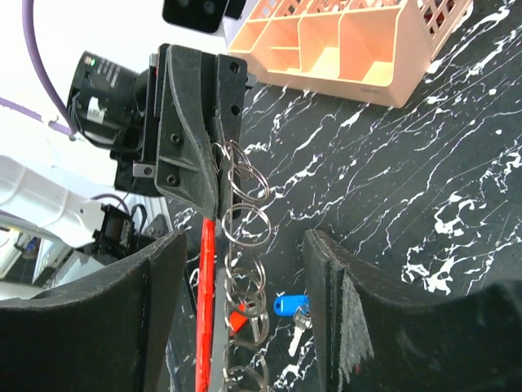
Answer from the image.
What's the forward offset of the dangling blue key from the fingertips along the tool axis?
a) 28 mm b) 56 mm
b
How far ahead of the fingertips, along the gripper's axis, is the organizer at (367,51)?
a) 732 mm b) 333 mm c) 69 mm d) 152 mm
b
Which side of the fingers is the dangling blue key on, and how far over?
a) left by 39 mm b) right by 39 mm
b
